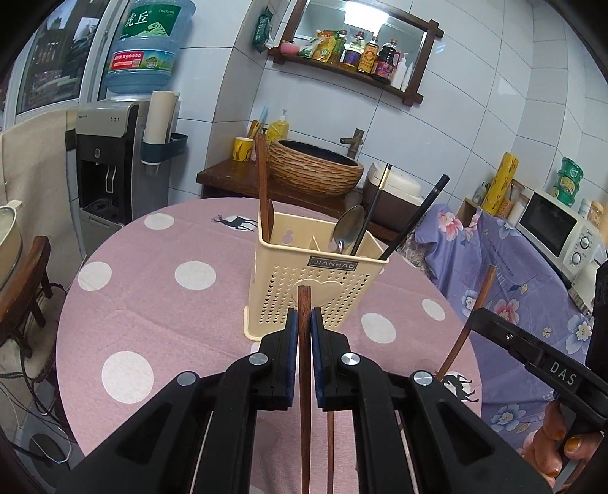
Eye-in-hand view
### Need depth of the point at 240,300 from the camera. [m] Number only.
0.336

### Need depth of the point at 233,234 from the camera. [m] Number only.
0.474

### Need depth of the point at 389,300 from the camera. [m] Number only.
0.442

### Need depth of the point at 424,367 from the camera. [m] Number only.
0.316

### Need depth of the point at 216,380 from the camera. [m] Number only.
0.070

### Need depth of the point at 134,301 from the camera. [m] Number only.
0.263

